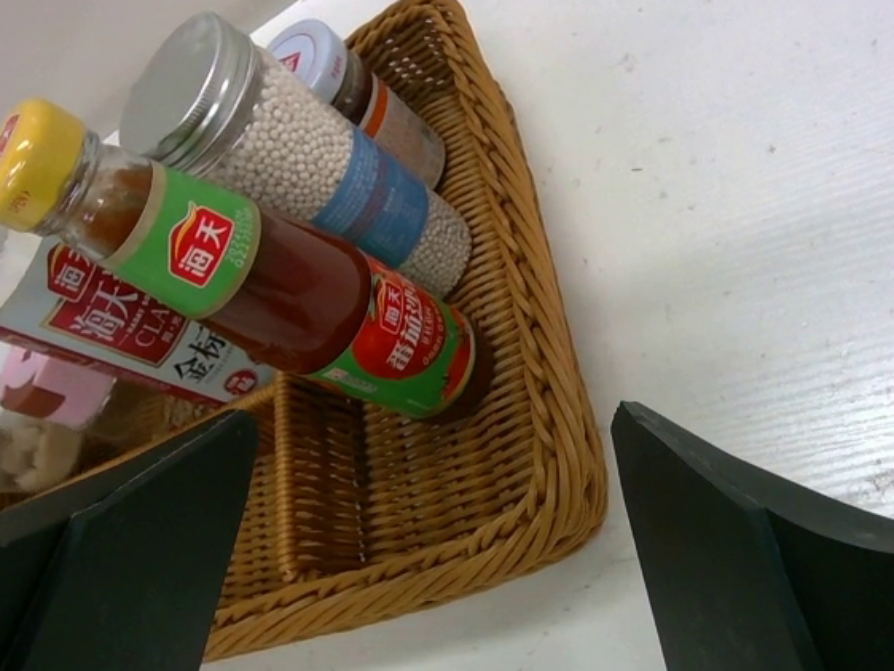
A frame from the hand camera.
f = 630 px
What lateral correction lines the TCP up with the yellow cap seen at (27, 164)? In m, please. A rough figure will do. Answer in a sentence. Answer: Centering the tool tip on the yellow cap seen at (27, 164) calls for a sideways translation of 0.09 m to the left.
To get my fingers lined up with the stubby silver-lidded jar seen at (215, 109), which way and how far do I move sideways? In m, please. A rough figure will do. Answer in a sentence. Answer: Measured sideways from the fingers, the position of the stubby silver-lidded jar seen at (215, 109) is 0.07 m to the left.
depth from camera for the yellow cap seen at (27, 164)
In m, please. A rough figure will do. Answer in a sentence. Answer: The camera is separated from the yellow cap seen at (27, 164) by 0.15 m.
